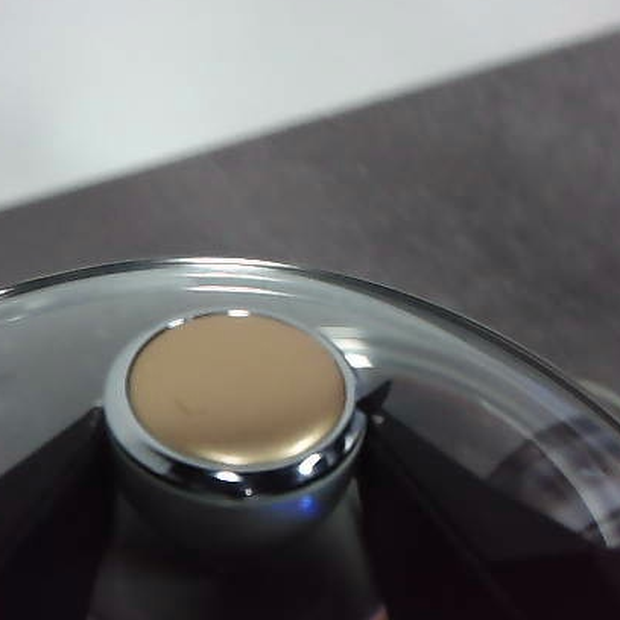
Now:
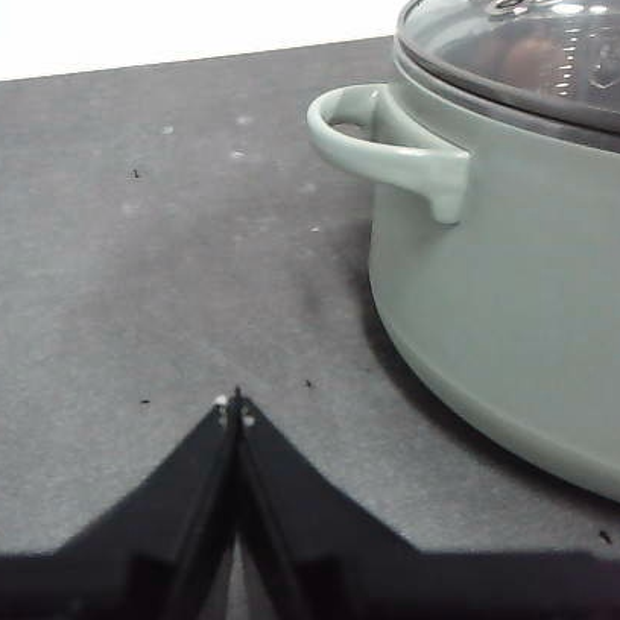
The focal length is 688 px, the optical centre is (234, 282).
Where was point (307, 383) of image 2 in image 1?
out of view
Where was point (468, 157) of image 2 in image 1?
out of view
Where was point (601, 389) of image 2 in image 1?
out of view
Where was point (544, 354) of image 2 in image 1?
out of view
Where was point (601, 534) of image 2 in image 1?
out of view
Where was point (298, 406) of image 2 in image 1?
out of view
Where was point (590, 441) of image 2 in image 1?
out of view
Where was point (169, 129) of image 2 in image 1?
out of view
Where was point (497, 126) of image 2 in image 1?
out of view
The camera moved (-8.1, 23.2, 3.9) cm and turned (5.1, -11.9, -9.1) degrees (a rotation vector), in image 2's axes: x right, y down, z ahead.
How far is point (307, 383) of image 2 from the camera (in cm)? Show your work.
Same point in image 1: out of view, so can't triangulate
Estimated depth: about 30.6 cm
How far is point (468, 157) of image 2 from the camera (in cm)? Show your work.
Same point in image 1: out of view, so can't triangulate
Estimated depth: about 21.0 cm
